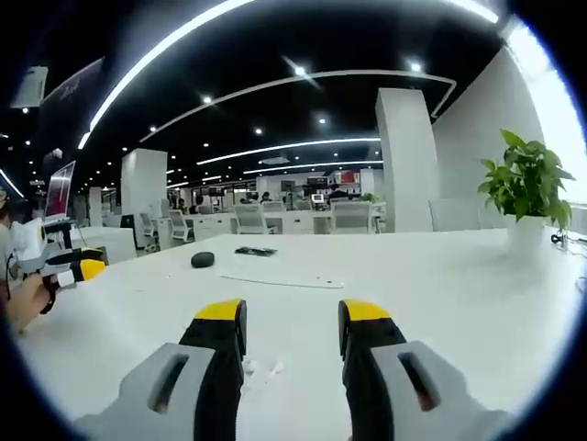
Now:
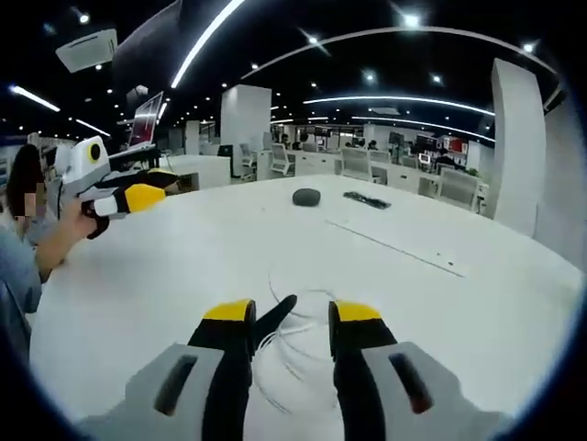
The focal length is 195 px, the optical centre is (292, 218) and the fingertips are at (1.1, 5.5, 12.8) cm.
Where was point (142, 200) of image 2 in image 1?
[91, 271]
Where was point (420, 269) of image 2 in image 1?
[302, 294]
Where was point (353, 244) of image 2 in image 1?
[244, 290]
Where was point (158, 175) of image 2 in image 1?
[88, 252]
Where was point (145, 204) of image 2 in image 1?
[93, 274]
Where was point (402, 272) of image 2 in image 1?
[284, 298]
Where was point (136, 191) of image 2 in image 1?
[87, 264]
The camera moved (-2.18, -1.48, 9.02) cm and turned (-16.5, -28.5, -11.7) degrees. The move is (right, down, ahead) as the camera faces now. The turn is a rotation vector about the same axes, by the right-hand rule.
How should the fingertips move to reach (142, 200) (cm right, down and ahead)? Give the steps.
In image 1: (91, 271)
Lens distortion: too large to triangulate
Depth: about 17.6 cm
Right of the camera: about -17.4 cm
Down from the camera: about -2.1 cm
Offset = (right, down, depth) - fingertips = (-17.4, -2.1, 17.6) - (1.1, 5.5, 12.8) = (-18.5, -7.6, 4.8) cm
Between the fingers? no
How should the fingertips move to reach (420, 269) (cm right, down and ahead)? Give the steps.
In image 1: (302, 294)
Lens distortion: too large to triangulate
Depth: about 23.8 cm
Right of the camera: about 19.2 cm
Down from the camera: about 7.6 cm
Offset = (right, down, depth) - fingertips = (19.2, 7.6, 23.8) - (1.1, 5.5, 12.8) = (18.1, 2.1, 11.0) cm
Between the fingers? no
